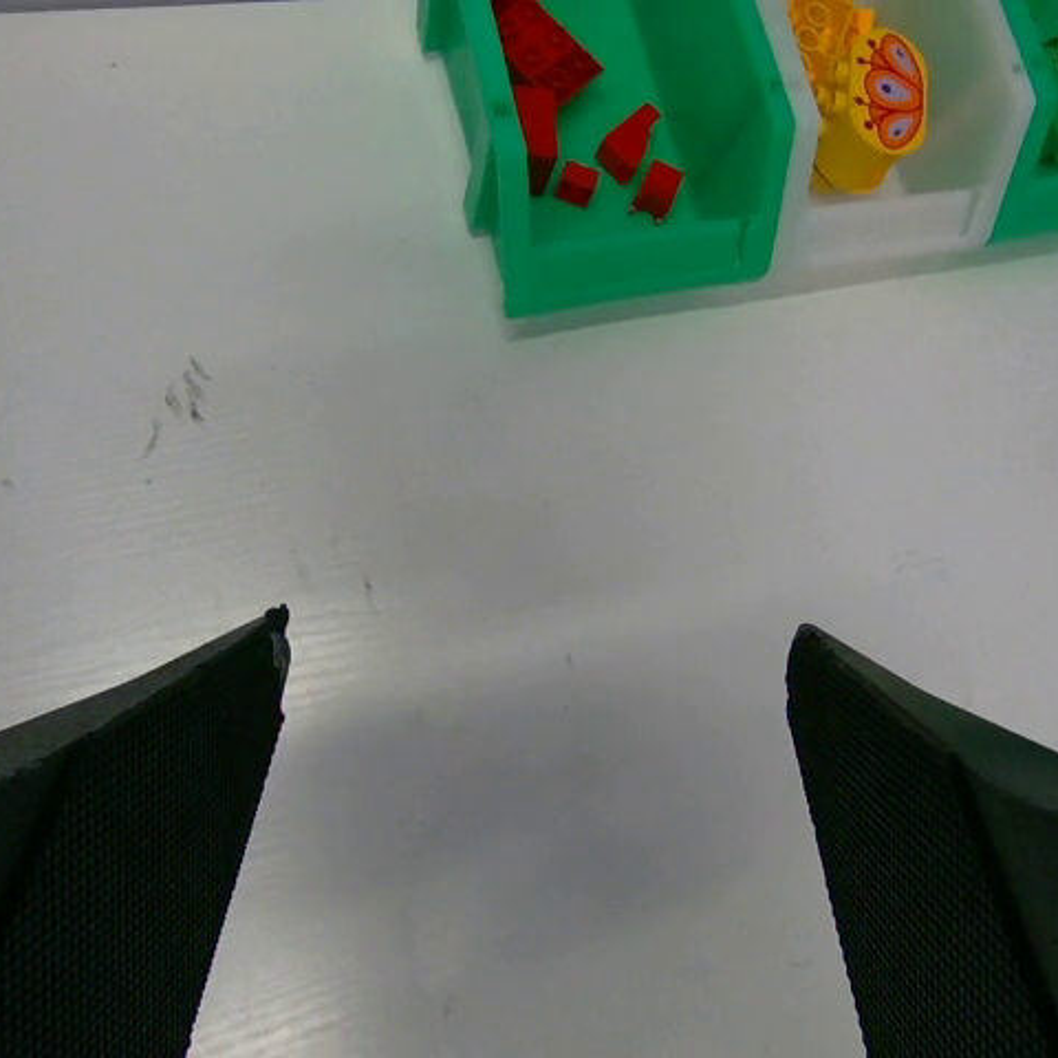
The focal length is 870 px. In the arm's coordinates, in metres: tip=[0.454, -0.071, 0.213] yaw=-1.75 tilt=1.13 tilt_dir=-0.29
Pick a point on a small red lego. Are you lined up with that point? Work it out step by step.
Small red lego: at (578, 186)
Where the gripper would land if lowered vertically: (441, 697)
Gap right in the picture ≈ 0.048 m
Gap up in the picture ≈ 0.222 m
Picture right, in the arm's axes = (cos(yaw), sin(yaw)) = (cos(-1.75), sin(-1.75)) = (-0.178, -0.984)
Picture up, in the arm's axes = (-sin(yaw), cos(yaw)) = (0.984, -0.178)
Move = gap right × picture right + gap up × picture up = 0.048 × (-0.178, -0.984) + 0.222 × (0.984, -0.178) = (0.210, -0.087) m
Target = tip + move = (0.454, -0.071) + (0.210, -0.087) = (0.664, -0.158) m
Length of the move = √(0.210² + (-0.087)²) = 0.227 m
Lined up (within 0.02 m)? 0.227 ≥ 0.02, so no
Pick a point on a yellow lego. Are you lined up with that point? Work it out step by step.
Yellow lego: at (867, 71)
Where the gripper would land if lowered vertically: (441, 697)
Gap right in the picture ≈ 0.168 m
Gap up in the picture ≈ 0.270 m
Picture right, in the arm's axes = (cos(yaw), sin(yaw)) = (cos(-1.75), sin(-1.75)) = (-0.178, -0.984)
Picture up, in the arm's axes = (-sin(yaw), cos(yaw)) = (0.984, -0.178)
Move = gap right × picture right + gap up × picture up = 0.168 × (-0.178, -0.984) + 0.270 × (0.984, -0.178) = (0.236, -0.213) m
Target = tip + move = (0.454, -0.071) + (0.236, -0.213) = (0.690, -0.284) m
Length of the move = √(0.236² + (-0.213)²) = 0.318 m
Lined up (within 0.02 m)? 0.318 ≥ 0.02, so no
